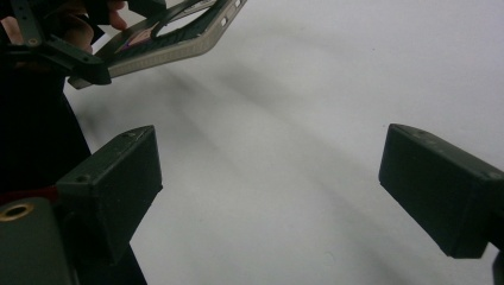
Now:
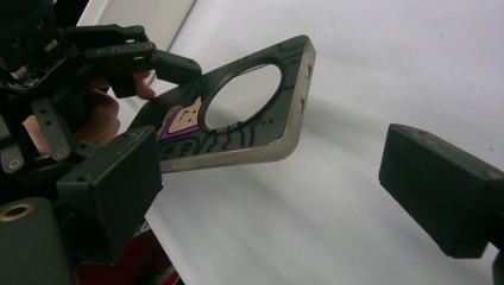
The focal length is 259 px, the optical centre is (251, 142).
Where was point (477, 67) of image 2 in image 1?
[388, 72]
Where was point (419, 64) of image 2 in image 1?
[352, 65]
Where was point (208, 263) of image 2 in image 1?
hidden
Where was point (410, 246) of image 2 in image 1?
[314, 188]
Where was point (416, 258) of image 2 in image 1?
[315, 196]
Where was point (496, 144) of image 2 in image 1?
[386, 122]
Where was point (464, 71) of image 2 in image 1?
[379, 74]
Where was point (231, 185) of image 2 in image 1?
[184, 138]
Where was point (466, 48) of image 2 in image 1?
[385, 59]
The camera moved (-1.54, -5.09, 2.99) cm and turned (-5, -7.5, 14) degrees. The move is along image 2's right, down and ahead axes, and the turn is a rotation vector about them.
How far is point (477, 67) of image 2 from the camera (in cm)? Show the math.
Match in image 1: (388, 72)
Lens distortion: small
Corrected for the turn = (388, 72) rotated by (5, 7.5, -14) degrees = (413, 1)
Parallax in y = 1 - 67 = -66 px
Pixels from centre = 1 - 142 = -141 px
Depth = (focal length * move down - pixels from centre * move ahead) / parallax = (259 * (-5.09) - (-141) * 2.99) / (-66) = (-1318.31 - (-421.59)) / (-66) = -896.72 / (-66) = 13.6 cm
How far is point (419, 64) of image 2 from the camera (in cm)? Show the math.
Match in image 1: (352, 65)
Lens distortion: small
Corrected for the turn = (352, 65) rotated by (5, 7.5, -14) degrees = (370, 5)
Parallax in y = 5 - 64 = -59 px
Pixels from centre = 5 - 142 = -137 px
Depth = (focal length * move down - pixels from centre * move ahead) / parallax = (259 * (-5.09) - (-137) * 2.99) / (-59) = (-1318.31 - (-409.63)) / (-59) = -908.68 / (-59) = 15.4 cm
